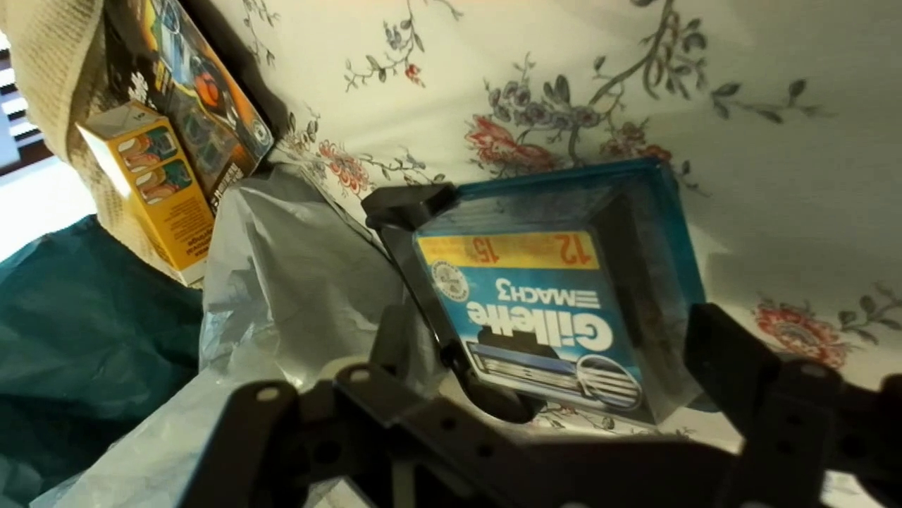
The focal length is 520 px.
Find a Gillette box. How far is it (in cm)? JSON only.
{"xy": [555, 255], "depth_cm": 16.1}
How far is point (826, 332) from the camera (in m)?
0.15
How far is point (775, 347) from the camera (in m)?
0.17
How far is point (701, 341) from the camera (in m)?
0.15
